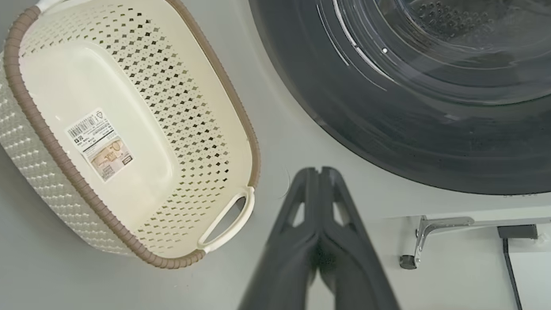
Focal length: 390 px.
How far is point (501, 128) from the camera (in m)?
0.419
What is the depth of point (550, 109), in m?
0.397
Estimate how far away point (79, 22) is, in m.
0.446
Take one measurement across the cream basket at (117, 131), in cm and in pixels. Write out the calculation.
Physical size ≈ 24.6 cm
Opposite edges: (34, 187), (218, 64)
Apparent size = √((218 - 34)² + (187 - 64)²) = 221 px
